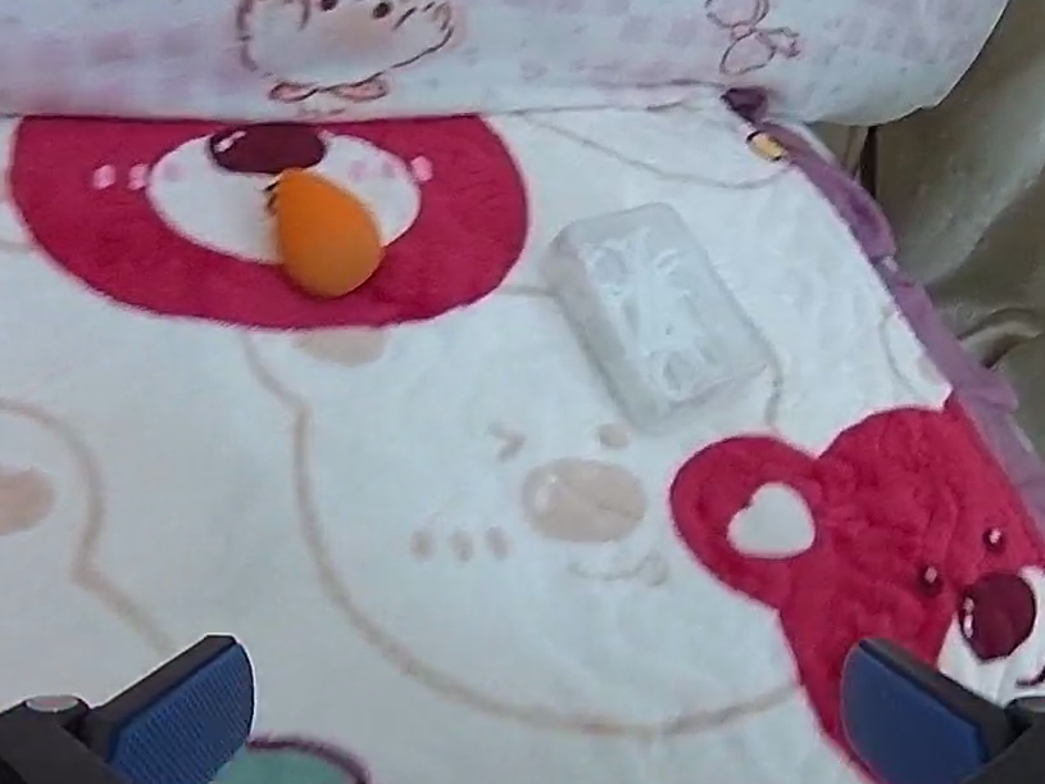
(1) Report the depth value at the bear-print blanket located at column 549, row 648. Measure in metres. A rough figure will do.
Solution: The camera is 0.32 m from the bear-print blanket located at column 549, row 648.
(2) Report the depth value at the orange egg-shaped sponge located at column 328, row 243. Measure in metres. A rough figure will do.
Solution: The camera is 0.35 m from the orange egg-shaped sponge located at column 328, row 243.
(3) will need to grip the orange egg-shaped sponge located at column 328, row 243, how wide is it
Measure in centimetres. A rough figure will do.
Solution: My estimate is 4 cm.
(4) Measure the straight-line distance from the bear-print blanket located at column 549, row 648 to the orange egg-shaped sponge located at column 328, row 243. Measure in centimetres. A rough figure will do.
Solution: Around 17 cm, point to point.
